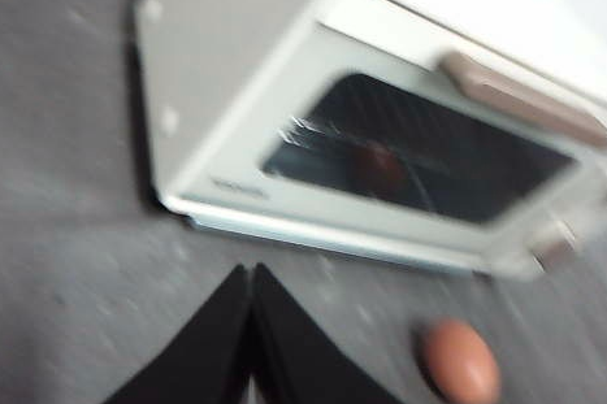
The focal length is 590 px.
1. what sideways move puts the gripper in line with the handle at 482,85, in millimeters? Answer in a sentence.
Laterally, the handle at 482,85 lies away from the gripper tips by 110 mm right.
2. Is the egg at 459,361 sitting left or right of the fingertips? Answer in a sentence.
From the hand's current position, the egg at 459,361 is to the right.
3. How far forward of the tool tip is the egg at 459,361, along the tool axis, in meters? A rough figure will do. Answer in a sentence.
The along-axis distance from the fingertips to the egg at 459,361 works out to 0.21 m.
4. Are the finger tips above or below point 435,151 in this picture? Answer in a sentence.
The finger tips appear below point 435,151 in the picture.
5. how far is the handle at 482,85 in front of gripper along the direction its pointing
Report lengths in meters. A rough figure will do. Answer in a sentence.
Moving straight along its axis, the tool tip reaches the level of the handle at 482,85 after 0.17 m.
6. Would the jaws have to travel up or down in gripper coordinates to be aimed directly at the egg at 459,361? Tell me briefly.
Move down.
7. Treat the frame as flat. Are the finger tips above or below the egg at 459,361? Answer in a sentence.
The finger tips appear above the egg at 459,361 in the frame.
